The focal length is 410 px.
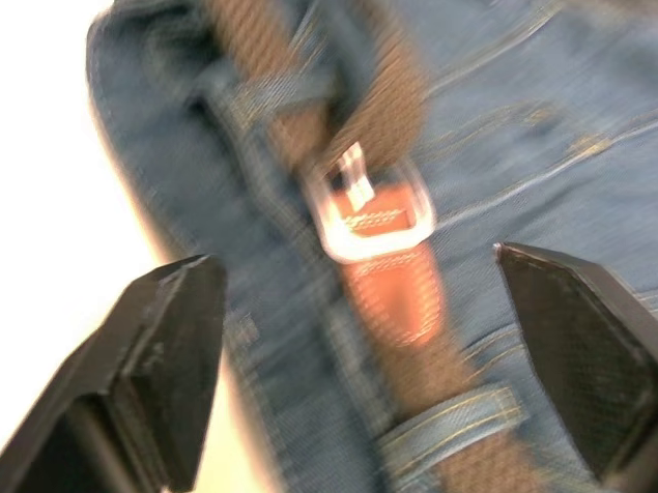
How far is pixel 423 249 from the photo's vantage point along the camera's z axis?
5.85 inches

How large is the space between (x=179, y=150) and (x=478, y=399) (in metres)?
0.139

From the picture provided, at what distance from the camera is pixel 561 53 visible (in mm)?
254

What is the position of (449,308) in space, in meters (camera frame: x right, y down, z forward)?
(0.045, 0.023, 0.153)

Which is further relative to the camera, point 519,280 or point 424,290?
point 424,290

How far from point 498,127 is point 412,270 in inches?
4.42

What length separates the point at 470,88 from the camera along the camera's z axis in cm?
22.2

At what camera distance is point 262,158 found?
0.484 feet

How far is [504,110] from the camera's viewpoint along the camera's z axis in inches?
8.56

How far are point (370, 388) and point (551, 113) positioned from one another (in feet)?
0.618

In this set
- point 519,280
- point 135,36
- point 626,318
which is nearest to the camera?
point 626,318

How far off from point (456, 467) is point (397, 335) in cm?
4.3

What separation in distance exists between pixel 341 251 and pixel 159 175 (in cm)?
7.6

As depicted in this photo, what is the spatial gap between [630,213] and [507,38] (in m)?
0.132

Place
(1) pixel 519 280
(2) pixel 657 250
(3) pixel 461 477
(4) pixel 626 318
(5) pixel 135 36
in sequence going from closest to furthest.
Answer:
(4) pixel 626 318
(1) pixel 519 280
(3) pixel 461 477
(5) pixel 135 36
(2) pixel 657 250

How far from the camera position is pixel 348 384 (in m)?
0.134

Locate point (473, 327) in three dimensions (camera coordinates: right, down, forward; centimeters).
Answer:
(5.4, 3.1, 15.1)

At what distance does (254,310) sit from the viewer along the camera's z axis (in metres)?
0.143

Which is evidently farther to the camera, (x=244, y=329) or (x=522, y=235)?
(x=522, y=235)

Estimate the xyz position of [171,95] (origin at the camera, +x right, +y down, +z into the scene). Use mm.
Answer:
(-62, -59, 158)

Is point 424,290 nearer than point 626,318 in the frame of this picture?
No

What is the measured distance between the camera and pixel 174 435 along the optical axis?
0.064m

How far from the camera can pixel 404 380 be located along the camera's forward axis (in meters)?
0.132
